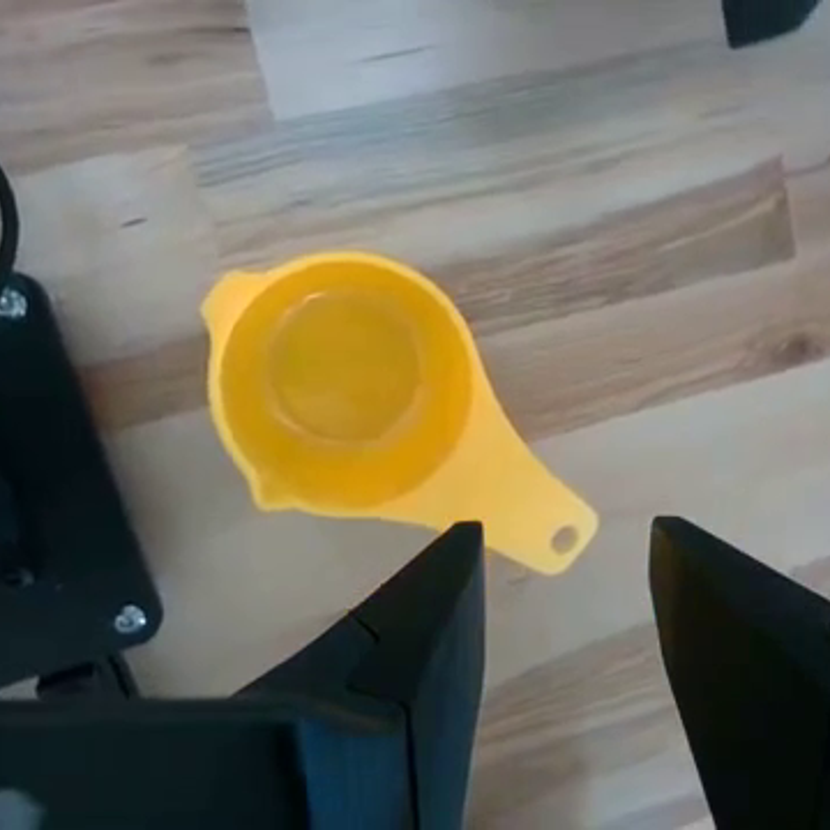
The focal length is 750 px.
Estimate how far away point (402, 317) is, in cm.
26.0
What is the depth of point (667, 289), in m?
0.290
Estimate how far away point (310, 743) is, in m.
0.037
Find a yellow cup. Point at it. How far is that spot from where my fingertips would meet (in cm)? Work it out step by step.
Where the fingertips would meet: at (567, 552), depth ≈ 11.0 cm
Yellow cup: at (342, 381), depth ≈ 26.6 cm
Forward = object depth − fingertip depth = 26.6 − 11.0 = 15.6 cm
Right of the fingertips ≈ -6.5 cm
Down from the fingertips ≈ -3.3 cm
Straight-line distance = √(forward² + right² + down²) = √(15.6² + (-6.5)² + (-3.3)²) = 17.2 cm
